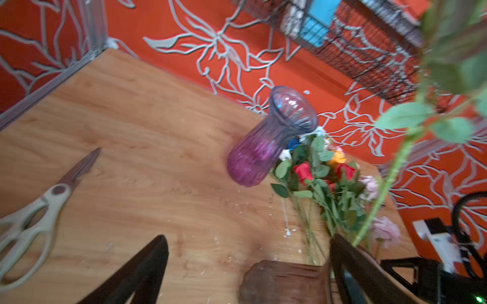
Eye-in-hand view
The approach-axis offset between the TCP and the purple vase located at (276,130) is 0.217 metres.
To grasp the purple vase located at (276,130), the jaws have to slide right.
